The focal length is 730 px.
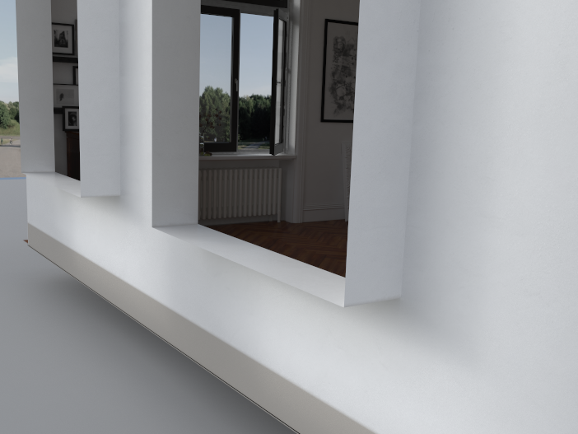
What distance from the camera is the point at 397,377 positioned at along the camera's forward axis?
304cm

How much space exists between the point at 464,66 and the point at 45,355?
171 inches

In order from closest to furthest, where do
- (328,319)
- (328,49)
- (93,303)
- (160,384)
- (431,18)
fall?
(431,18)
(328,319)
(160,384)
(93,303)
(328,49)

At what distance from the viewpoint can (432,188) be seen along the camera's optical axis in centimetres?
280

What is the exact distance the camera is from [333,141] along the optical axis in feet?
32.4

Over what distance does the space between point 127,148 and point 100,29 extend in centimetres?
85

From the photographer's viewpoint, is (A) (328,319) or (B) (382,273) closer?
(B) (382,273)

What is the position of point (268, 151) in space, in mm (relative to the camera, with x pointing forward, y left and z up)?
(9646, 272, 854)

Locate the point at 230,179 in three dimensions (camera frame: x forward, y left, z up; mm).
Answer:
(9232, 725, 474)

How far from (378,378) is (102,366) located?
9.99 feet

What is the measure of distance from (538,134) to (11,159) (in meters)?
9.80

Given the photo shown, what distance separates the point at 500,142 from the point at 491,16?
1.43 ft

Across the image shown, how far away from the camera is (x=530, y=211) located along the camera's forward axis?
95.4 inches

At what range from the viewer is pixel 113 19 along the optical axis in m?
5.32

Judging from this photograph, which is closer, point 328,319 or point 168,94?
point 328,319

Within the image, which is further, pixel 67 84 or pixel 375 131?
pixel 67 84

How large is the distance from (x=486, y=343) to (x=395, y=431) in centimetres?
69

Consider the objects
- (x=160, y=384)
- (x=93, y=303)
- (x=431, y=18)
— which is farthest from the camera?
(x=93, y=303)

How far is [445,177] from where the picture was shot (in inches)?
108

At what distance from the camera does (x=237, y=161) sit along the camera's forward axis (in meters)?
9.55

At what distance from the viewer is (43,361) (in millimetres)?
5635

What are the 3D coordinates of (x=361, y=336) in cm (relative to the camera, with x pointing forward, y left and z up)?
(323, -32, -53)

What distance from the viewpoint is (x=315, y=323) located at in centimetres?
352
